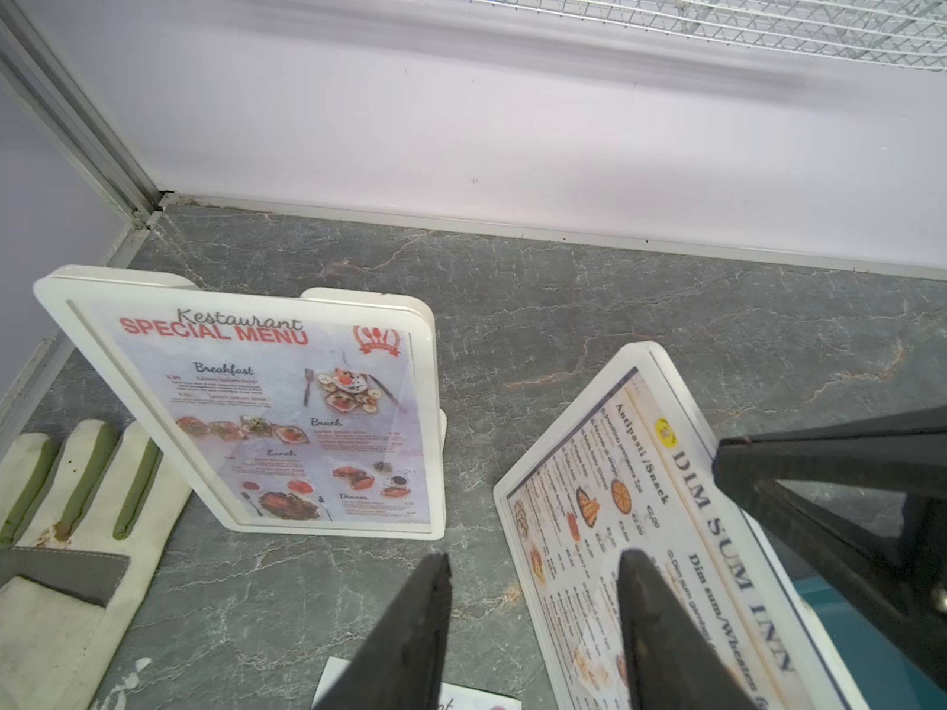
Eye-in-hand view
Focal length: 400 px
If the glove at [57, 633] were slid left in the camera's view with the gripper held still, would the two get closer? no
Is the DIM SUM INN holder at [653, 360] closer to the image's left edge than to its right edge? no
